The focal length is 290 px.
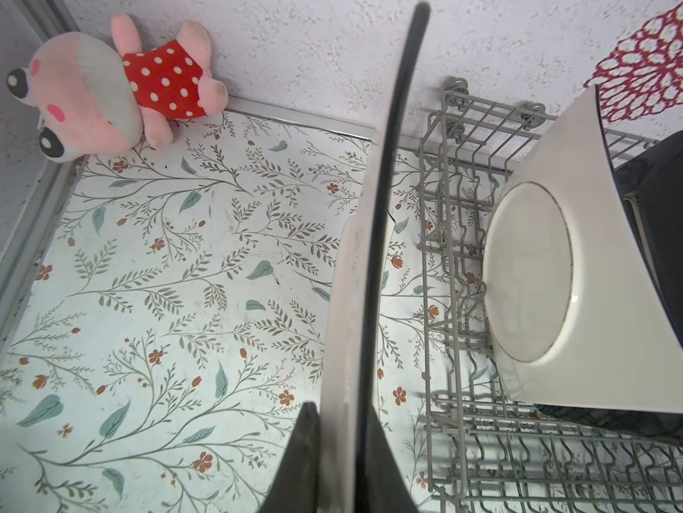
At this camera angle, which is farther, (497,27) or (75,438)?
(497,27)

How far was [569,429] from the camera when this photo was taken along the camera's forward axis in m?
0.357

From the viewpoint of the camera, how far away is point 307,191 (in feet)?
1.256

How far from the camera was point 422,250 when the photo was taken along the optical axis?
1.279ft

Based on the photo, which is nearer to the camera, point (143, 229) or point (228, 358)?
point (228, 358)

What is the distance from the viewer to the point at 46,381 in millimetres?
267

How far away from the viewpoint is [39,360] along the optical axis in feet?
0.888

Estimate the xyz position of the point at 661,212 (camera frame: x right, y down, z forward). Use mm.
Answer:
(251, -32, 226)

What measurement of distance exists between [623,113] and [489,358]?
0.395 meters

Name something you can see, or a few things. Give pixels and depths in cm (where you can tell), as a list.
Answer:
- pink plush toy (87, 97): 28.3 cm
- racked white square plate (576, 288): 20.2 cm
- held plate (353, 311)

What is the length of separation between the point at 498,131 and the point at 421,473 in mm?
433

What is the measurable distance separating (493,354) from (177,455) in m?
0.359

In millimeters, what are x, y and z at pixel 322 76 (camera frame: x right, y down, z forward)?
(-26, -232, 393)

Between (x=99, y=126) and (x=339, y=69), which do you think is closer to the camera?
(x=99, y=126)

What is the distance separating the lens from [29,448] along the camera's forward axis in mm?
250

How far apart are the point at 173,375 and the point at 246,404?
0.078 meters

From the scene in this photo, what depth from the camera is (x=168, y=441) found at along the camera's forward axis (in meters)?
0.273

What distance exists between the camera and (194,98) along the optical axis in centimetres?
33.9
